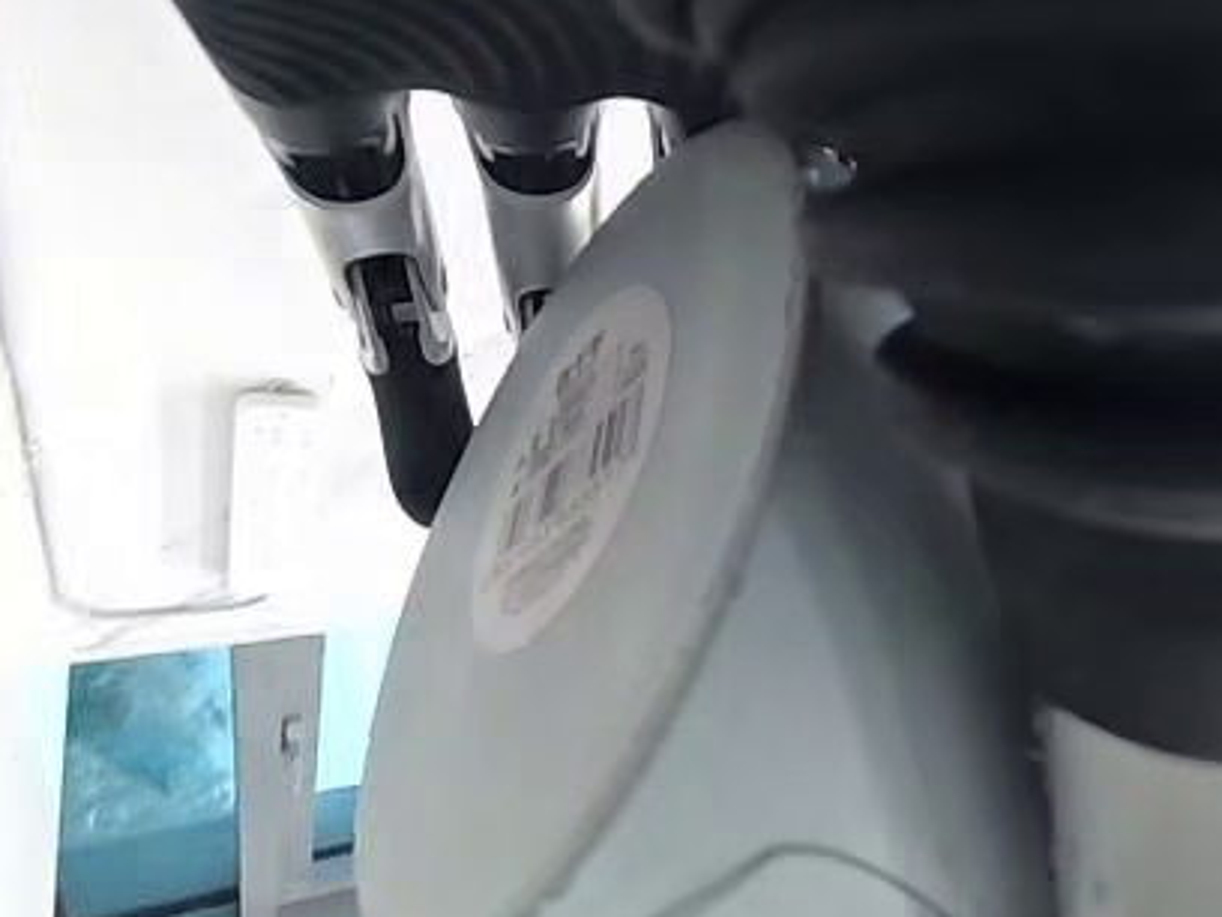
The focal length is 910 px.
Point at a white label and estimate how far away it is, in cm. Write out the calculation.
Location: (597, 409)
Opposite edges: (505, 651), (643, 287)
Apparent size = sqrt((643 - 505)^2 + (651 - 287)^2) = 389 px
Physical size ≈ 4.2 cm
Depth = focal length * physical size / apparent size = 910 * 4.2 / 389 = 9.8 cm
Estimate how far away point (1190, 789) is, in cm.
6.4
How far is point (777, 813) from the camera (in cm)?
7.2
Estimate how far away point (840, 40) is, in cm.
5.3
